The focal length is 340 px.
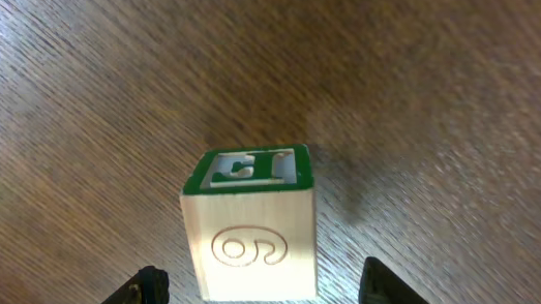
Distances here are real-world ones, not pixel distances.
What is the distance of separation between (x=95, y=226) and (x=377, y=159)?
9.7 centimetres

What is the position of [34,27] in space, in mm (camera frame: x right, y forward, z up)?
(-67, 92, 35)

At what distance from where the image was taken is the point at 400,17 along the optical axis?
0.09 meters

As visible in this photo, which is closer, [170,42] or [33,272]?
[170,42]

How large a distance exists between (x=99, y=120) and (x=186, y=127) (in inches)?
1.08

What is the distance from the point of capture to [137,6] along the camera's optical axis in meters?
0.09

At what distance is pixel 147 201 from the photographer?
11.0cm

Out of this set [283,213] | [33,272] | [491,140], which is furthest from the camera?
[33,272]

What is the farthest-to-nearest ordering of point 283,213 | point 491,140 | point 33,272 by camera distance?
point 33,272 → point 491,140 → point 283,213

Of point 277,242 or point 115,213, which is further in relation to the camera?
point 115,213

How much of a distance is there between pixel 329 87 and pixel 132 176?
67 mm

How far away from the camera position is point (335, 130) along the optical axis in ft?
0.32

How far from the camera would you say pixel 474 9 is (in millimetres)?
86

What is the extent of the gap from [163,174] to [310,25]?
6.2 centimetres

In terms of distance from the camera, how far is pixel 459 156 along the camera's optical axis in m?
0.10

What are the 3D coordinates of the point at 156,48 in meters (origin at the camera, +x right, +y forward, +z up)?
(-0.032, 0.093, 0.029)

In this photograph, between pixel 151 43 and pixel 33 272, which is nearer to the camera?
pixel 151 43

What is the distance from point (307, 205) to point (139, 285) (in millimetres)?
43

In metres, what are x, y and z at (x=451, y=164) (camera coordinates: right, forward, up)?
(0.053, 0.100, -0.004)

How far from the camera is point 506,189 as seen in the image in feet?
0.34

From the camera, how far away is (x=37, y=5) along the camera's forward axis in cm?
9.0

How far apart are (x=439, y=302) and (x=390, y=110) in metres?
0.07

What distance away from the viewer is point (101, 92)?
0.321 ft
